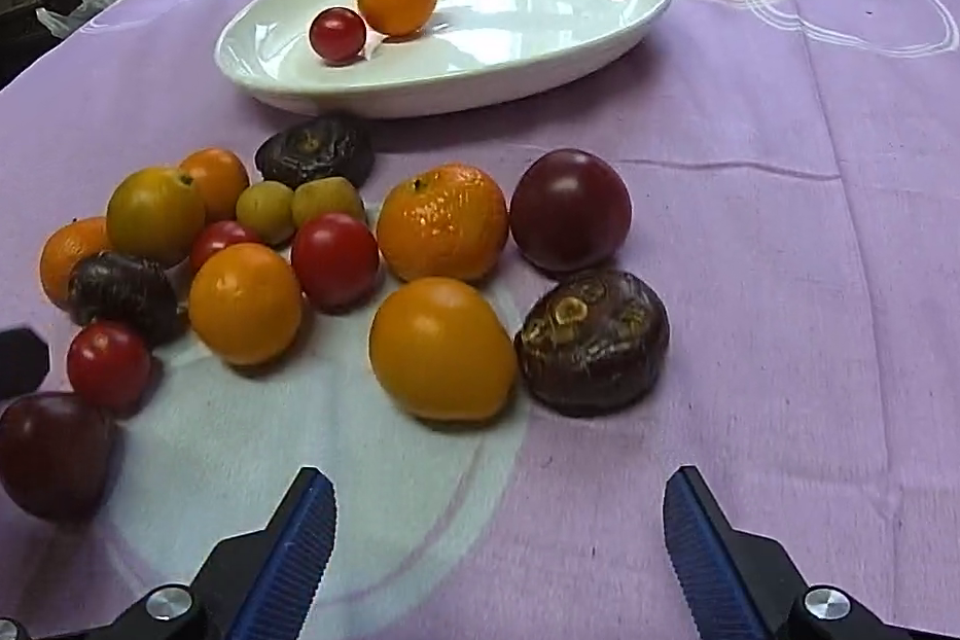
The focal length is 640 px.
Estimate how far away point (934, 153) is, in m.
0.229
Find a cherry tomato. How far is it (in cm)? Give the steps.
Location: (334, 250)
Edges: (316, 218), (357, 303)
Span in pixels = sqrt((357 - 316)**2 + (303 - 218)**2) = 94 px
Actual span ~ 3.1 cm
Distance from the camera = focal length * actual span / span in pixels = 640 * 3.1 / 94 = 21.1 cm
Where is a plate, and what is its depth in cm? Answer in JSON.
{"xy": [535, 8], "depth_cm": 34.1}
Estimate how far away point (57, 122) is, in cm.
34.8
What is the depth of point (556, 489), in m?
0.158
